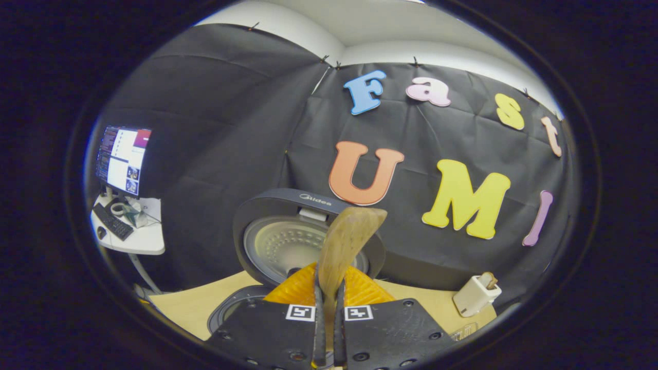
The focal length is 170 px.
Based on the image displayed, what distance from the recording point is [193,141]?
0.665m

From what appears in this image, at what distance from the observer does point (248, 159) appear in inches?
30.08

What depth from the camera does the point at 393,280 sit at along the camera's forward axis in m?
0.650

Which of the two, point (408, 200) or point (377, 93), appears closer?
point (408, 200)

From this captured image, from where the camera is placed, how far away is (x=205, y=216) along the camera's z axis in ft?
2.431

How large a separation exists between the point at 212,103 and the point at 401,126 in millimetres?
1045

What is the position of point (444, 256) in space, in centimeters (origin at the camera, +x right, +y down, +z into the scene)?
(47.7, 25.4, 53.0)

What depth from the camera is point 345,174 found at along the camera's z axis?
773 mm

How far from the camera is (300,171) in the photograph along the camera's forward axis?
0.852m

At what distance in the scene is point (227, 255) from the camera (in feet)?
2.659

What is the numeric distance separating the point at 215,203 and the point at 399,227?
35.09 inches

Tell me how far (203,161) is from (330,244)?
0.931m

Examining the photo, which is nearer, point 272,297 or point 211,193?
point 272,297

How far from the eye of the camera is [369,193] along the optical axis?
714 millimetres

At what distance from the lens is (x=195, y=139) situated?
667 millimetres

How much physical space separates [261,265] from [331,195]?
59.5 centimetres

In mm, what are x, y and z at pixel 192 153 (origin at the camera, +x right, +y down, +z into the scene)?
(-736, -296, 677)

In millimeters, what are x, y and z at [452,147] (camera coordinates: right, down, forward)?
(535, -257, 541)

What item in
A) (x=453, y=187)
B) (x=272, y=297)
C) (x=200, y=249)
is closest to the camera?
(x=272, y=297)

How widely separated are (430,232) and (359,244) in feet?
2.063

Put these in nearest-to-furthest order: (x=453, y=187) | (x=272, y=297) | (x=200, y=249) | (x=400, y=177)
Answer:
1. (x=272, y=297)
2. (x=453, y=187)
3. (x=400, y=177)
4. (x=200, y=249)

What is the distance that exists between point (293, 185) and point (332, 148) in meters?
0.302

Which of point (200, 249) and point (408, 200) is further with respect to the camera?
point (200, 249)
